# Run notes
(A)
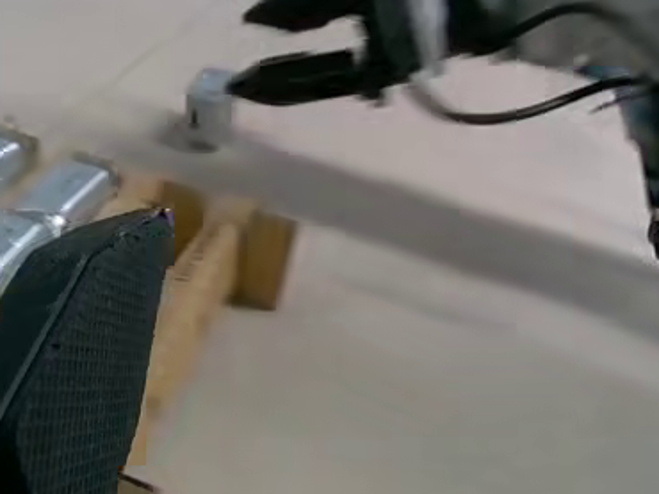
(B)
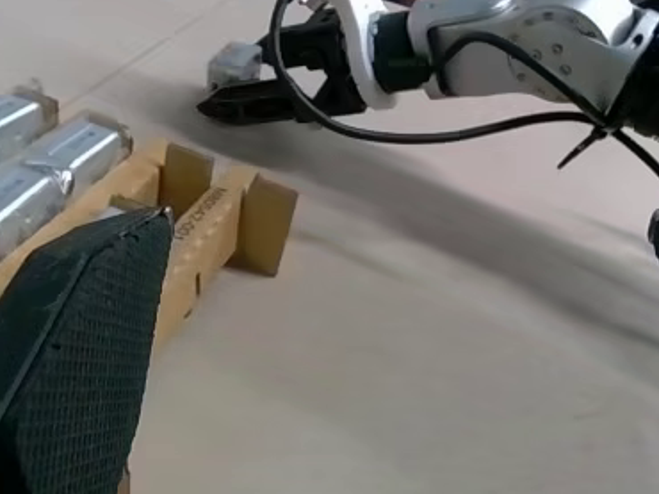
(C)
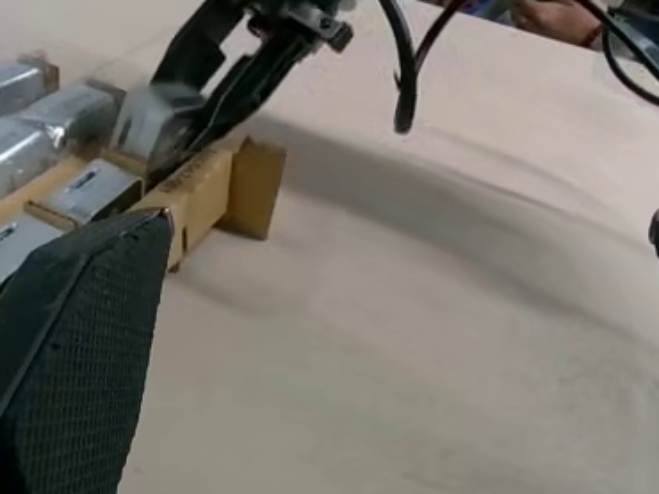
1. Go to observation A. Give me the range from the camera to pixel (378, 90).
Somewhere near 36.7 cm.
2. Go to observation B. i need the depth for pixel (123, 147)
Roughly 33.9 cm.
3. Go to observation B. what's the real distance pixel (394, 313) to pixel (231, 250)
Roughly 8.6 cm in a straight line.
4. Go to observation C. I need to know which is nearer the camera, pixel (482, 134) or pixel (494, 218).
Pixel (494, 218) is closer.
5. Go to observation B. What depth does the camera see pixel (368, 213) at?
It's 40.9 cm away.
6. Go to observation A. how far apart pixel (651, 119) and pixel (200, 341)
It's about 64.5 cm.
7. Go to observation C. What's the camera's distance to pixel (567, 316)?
Looks like 34.9 cm.
